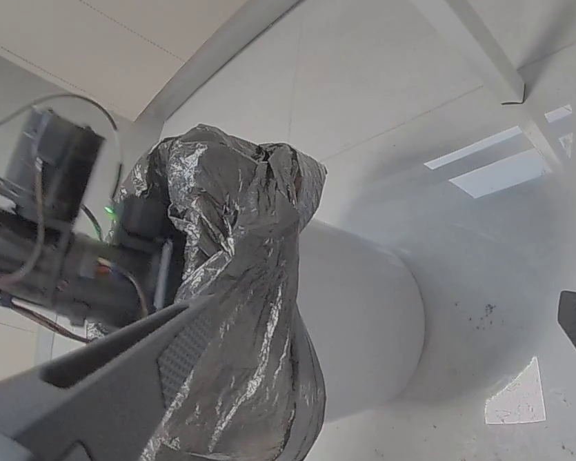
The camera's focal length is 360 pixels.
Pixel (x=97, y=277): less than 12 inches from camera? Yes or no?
Yes.
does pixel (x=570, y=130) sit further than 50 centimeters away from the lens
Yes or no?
No.
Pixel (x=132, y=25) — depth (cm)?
79 centimeters.
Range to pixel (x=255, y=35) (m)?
0.85 meters.
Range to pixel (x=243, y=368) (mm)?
146 millimeters.
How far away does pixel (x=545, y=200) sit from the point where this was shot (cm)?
26 centimeters.
